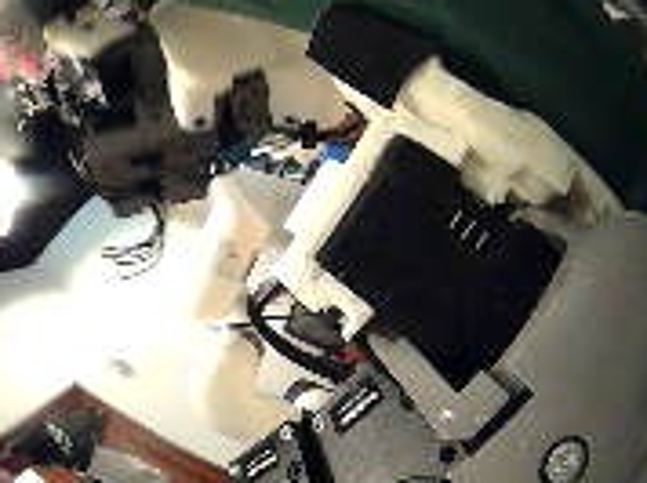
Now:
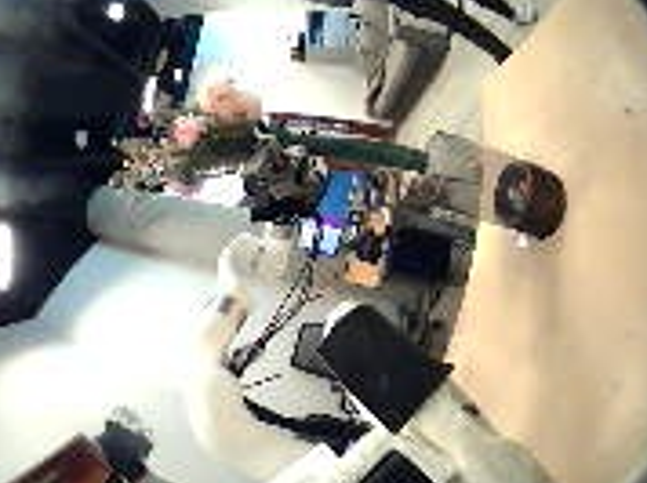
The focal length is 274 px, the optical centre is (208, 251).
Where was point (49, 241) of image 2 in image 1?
[51, 186]
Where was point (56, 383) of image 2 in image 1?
[56, 328]
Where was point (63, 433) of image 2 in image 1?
[61, 381]
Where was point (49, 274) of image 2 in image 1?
[51, 218]
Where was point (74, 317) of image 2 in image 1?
[75, 264]
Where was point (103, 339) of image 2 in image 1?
[103, 286]
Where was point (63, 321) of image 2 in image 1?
[64, 267]
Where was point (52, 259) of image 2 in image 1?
[54, 204]
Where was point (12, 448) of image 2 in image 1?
[12, 394]
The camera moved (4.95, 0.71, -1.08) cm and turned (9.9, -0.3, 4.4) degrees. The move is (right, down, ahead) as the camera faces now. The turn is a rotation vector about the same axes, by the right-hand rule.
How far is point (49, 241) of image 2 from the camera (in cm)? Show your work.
Same point in image 1: (51, 186)
Lens distortion: too large to triangulate
Depth by eye ≈ 316.6 cm
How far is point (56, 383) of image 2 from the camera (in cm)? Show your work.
Same point in image 1: (56, 328)
Lens distortion: too large to triangulate
Depth by eye ≈ 180.8 cm
